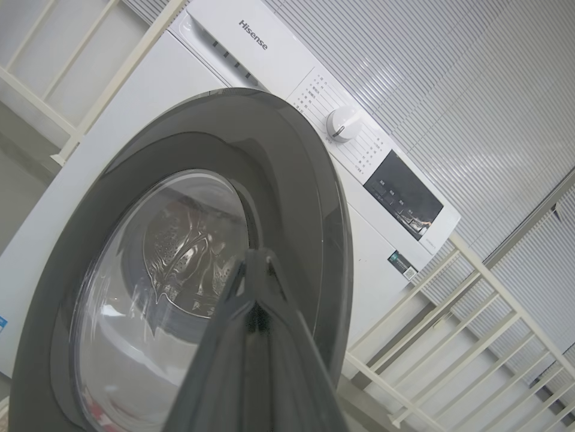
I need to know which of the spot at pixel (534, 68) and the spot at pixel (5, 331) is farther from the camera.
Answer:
the spot at pixel (534, 68)
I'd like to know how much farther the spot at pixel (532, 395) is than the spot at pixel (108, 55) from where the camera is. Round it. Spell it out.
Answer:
sixty-four centimetres
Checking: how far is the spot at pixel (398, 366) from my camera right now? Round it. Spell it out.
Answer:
one hundred seventy-one centimetres
